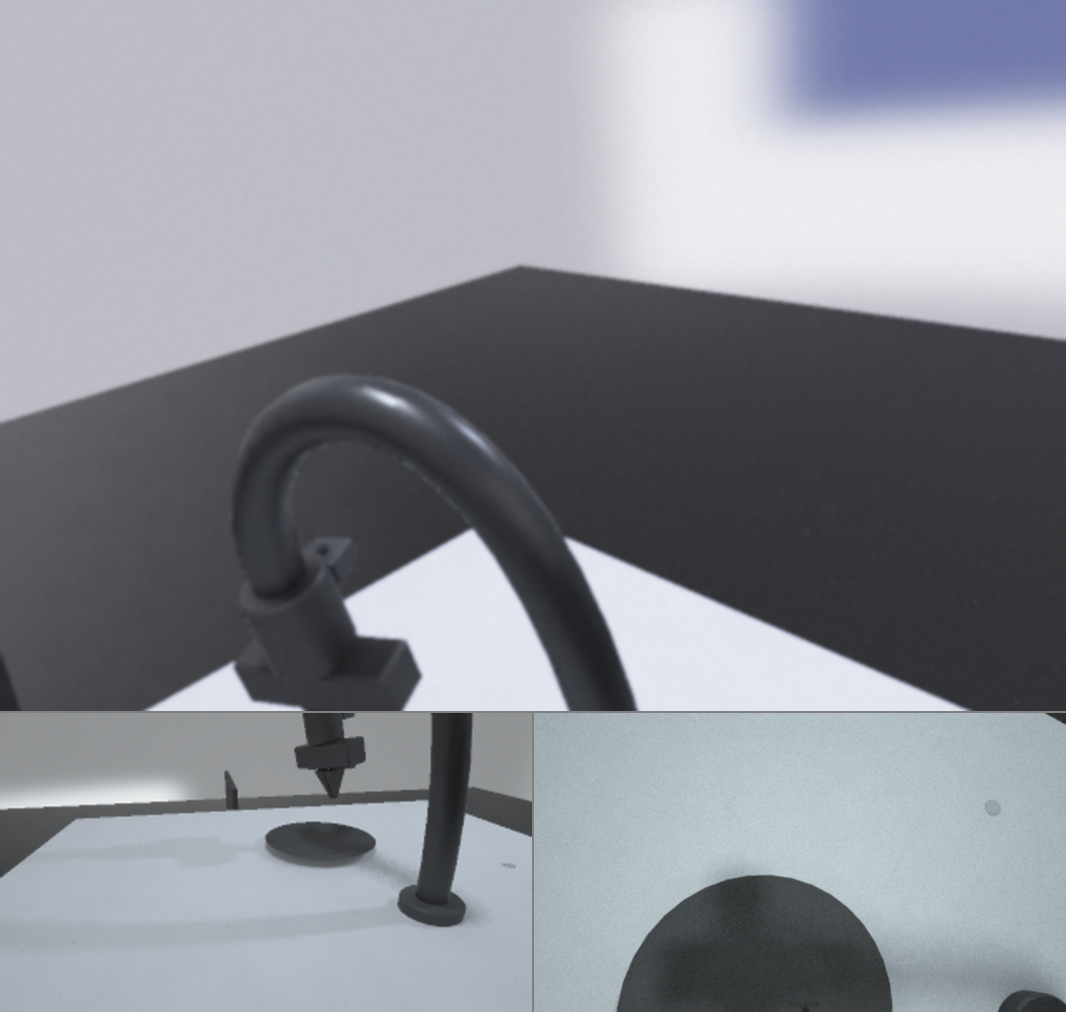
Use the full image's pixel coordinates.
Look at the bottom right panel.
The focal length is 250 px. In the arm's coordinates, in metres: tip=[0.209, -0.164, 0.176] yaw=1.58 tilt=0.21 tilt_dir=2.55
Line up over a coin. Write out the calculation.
Coin: pixel (992, 807)
Spot straight below the gripper: (782, 982)
Gap right in the image: about 0.270 m
Gap up in the image: about 0.214 m
Image right, in the arm's axes = (cos(yaw), sin(yaw)) = (cos(1.58), sin(1.58)) = (-0.009, 1.000)
Image up, in the arm's axes = (-sin(yaw), cos(yaw)) = (-1.000, -0.009)
Move = gap right * image right + gap up * image up = 0.270 * (-0.009, 1.000) + 0.214 * (-1.000, -0.009) = (-0.216, 0.268) m
Target = tip + move = (0.209, -0.164) + (-0.216, 0.268) = (-0.007, 0.104) m
Distance to move = sqrt((-0.216)^2 + 0.268^2) = 0.344 m
Lined up to begin with (within 0.02 m)? 0.344 >= 0.02, so no
